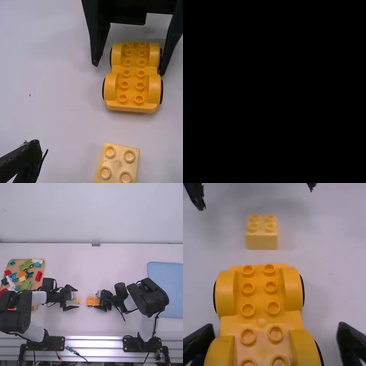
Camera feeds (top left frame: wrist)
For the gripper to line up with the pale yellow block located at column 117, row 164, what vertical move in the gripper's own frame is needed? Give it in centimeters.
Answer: down by 3.3
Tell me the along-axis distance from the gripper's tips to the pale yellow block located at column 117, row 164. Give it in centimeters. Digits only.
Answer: 1.5
